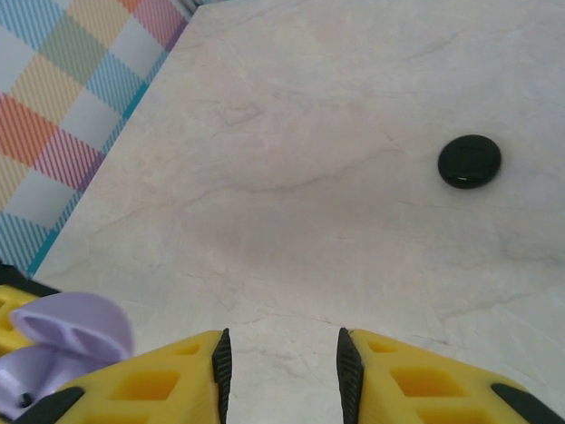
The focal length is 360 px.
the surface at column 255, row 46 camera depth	56.4cm
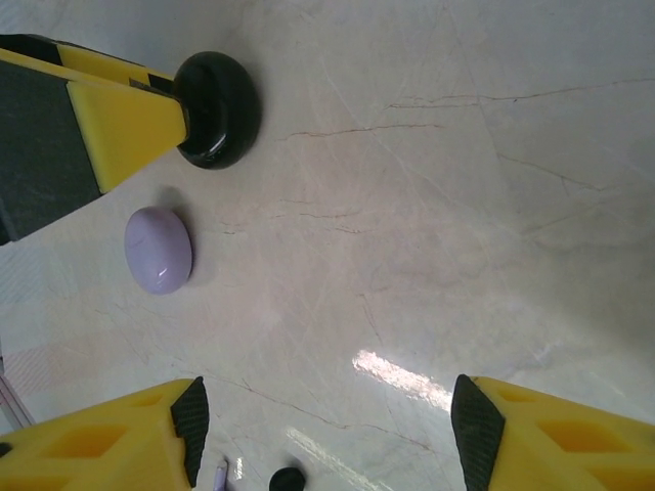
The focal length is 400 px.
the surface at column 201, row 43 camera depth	19.3cm
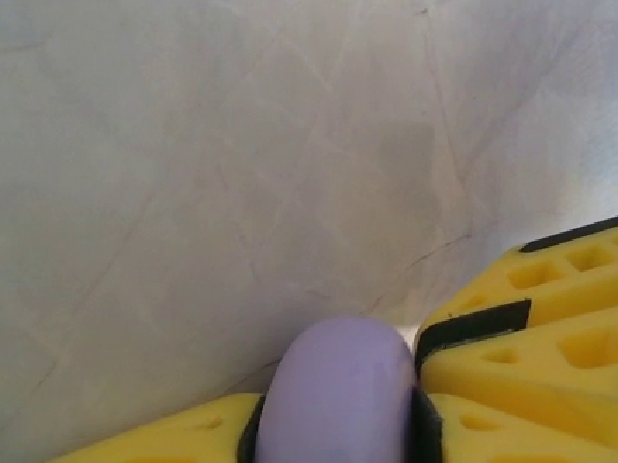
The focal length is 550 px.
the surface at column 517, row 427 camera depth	7.3cm
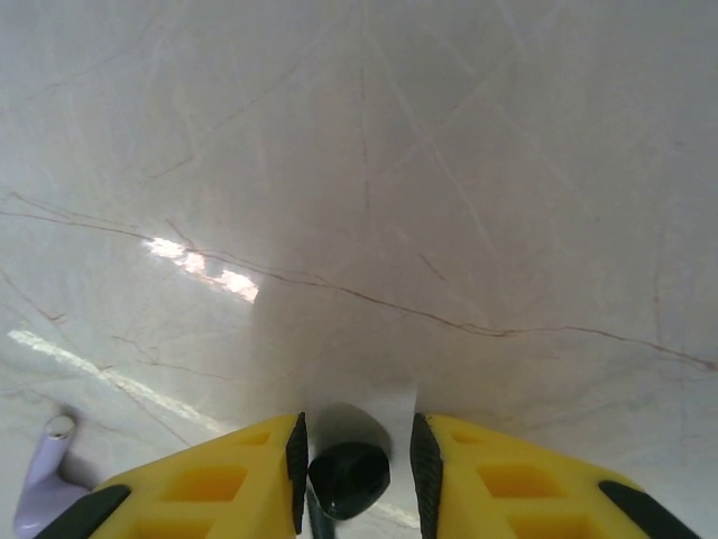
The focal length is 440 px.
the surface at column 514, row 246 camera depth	7.5cm
